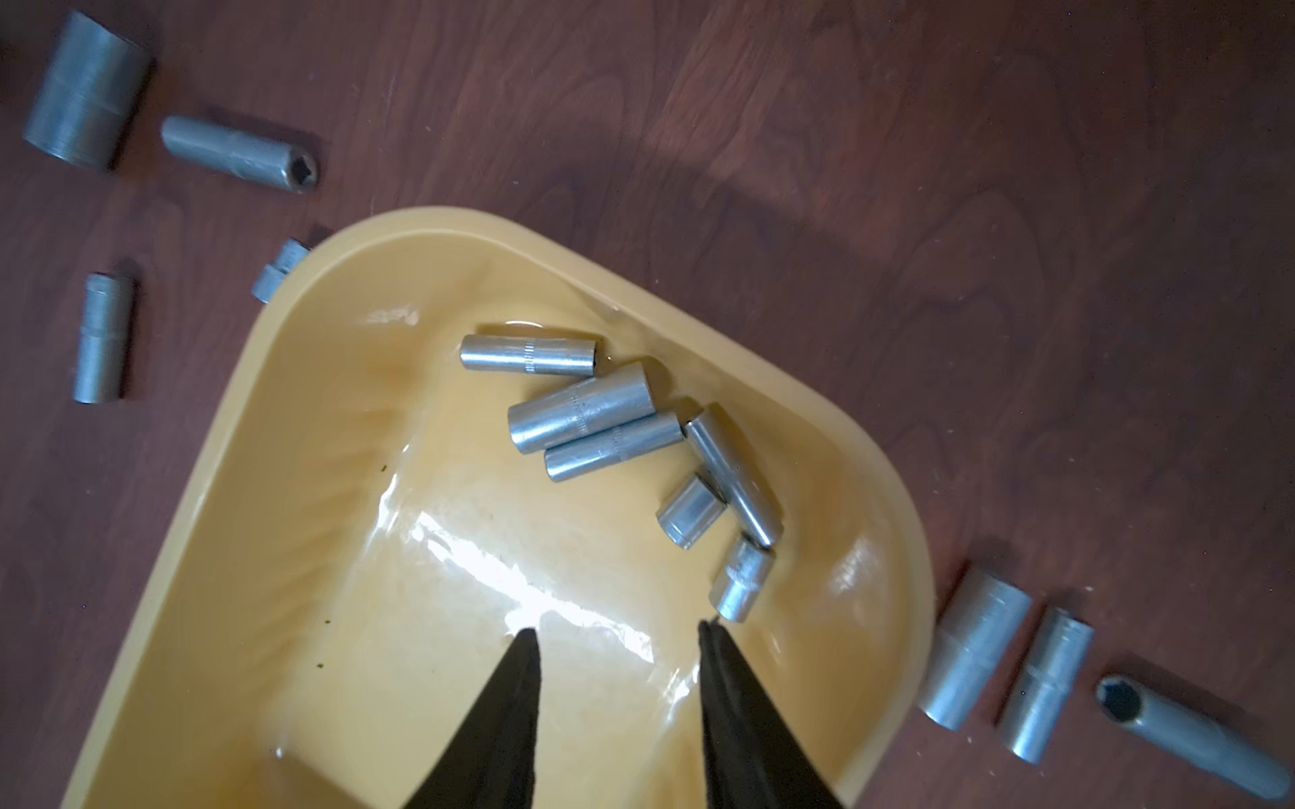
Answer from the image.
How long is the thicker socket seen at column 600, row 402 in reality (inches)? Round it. 2
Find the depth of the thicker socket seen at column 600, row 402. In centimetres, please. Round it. 15
